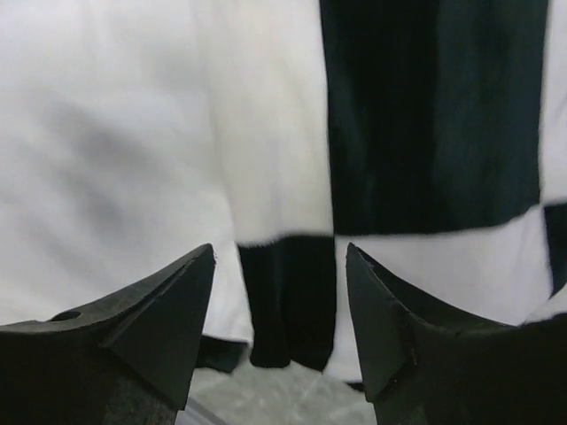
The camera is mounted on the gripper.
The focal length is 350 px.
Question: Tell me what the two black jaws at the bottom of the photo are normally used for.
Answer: They are used for gripping and picking things up.

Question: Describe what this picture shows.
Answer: Two black gripper fingers are spread apart in front of blurry fabric with white, cream and black sections, with a grey speckled surface below.

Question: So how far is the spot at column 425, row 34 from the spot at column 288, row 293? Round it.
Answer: 17 cm.

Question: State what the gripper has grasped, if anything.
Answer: Nothing; its fingers are open

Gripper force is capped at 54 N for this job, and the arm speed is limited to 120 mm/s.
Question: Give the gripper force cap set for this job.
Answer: 54 N

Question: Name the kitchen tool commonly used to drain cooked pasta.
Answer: A colander

